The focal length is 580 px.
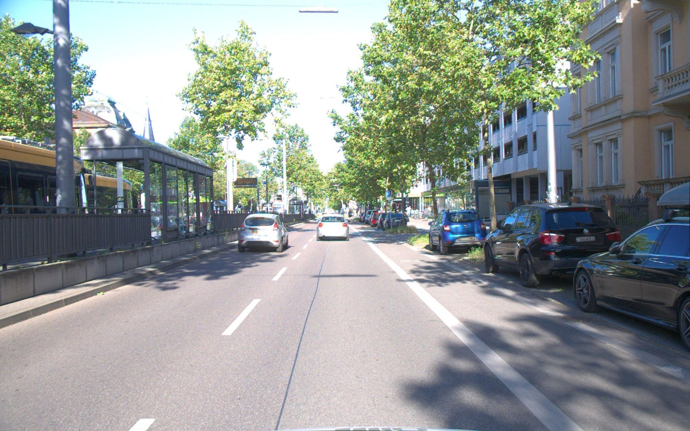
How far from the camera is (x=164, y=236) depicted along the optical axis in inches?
681

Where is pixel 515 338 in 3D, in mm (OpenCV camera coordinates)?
(2044, 1492, 7195)

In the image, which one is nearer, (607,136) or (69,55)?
(69,55)

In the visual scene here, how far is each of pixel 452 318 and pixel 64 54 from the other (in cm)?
887

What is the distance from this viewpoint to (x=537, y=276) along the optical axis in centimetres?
1182

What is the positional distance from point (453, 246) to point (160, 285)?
40.5 feet

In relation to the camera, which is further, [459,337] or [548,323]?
[548,323]

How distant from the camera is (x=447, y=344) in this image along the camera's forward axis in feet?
22.1

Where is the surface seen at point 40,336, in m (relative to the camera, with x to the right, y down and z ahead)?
(-3.79, 1.45, 7.08)

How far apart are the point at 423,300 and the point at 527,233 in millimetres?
3335

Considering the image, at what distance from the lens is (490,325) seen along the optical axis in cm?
797

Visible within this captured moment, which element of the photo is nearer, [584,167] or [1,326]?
[1,326]

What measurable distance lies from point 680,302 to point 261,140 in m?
28.7

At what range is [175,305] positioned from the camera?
950cm

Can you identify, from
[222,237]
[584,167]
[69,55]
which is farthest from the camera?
[584,167]

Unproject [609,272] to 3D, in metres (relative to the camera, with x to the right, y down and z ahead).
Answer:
(3.75, 0.83, 8.41)

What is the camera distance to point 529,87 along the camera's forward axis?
15.5 meters

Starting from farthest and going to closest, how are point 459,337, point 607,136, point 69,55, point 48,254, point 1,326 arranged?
point 607,136 > point 69,55 > point 48,254 > point 1,326 > point 459,337

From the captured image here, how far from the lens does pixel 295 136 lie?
7066 cm

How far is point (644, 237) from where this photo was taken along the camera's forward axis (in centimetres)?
798

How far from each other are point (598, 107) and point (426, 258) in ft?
48.3

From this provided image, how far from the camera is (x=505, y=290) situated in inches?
448

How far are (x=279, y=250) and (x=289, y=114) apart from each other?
14.0 m
